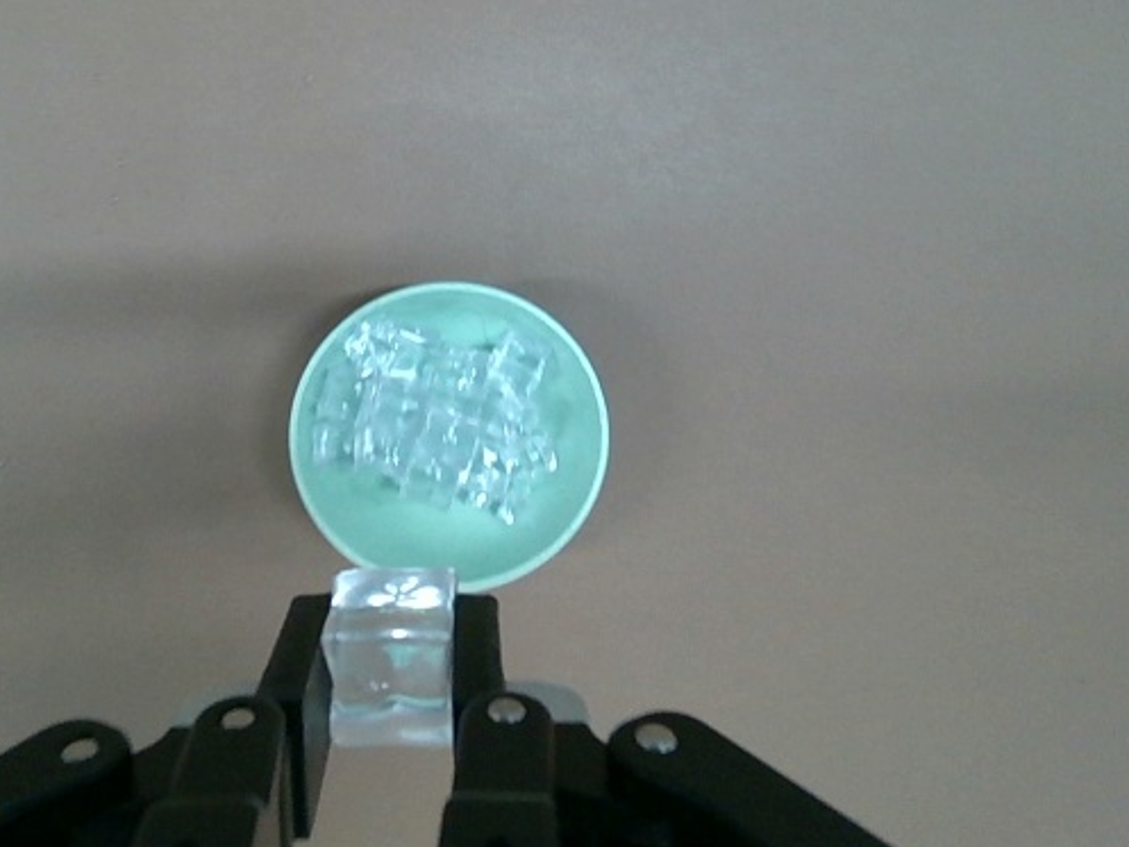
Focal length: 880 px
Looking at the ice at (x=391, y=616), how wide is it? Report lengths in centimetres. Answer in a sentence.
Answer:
The true width of the ice at (x=391, y=616) is 2.0 centimetres.
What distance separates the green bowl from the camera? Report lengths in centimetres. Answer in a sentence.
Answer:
Relative to the camera, the green bowl sits at a depth of 39.9 centimetres.
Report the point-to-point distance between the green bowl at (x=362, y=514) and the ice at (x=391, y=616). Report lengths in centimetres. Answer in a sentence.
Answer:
Taking depth into account, the green bowl at (x=362, y=514) and the ice at (x=391, y=616) are 26.2 centimetres apart.
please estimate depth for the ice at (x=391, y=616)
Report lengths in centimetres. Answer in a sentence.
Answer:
The ice at (x=391, y=616) lies at roughly 14.1 centimetres from the camera.
